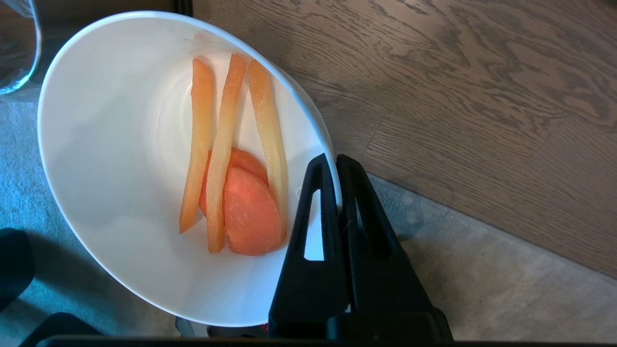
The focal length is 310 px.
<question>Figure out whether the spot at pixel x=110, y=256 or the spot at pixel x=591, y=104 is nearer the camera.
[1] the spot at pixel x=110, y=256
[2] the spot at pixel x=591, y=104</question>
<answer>1</answer>
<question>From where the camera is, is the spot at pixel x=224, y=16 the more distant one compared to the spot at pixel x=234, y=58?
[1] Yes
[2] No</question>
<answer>1</answer>
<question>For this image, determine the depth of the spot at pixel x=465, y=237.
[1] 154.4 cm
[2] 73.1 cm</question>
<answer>2</answer>
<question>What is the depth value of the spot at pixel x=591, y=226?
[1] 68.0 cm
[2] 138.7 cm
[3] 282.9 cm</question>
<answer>1</answer>
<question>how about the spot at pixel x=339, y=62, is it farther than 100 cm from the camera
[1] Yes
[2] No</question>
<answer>2</answer>
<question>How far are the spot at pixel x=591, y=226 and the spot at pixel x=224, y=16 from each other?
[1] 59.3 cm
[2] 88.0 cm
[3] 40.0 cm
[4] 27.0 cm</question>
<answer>2</answer>
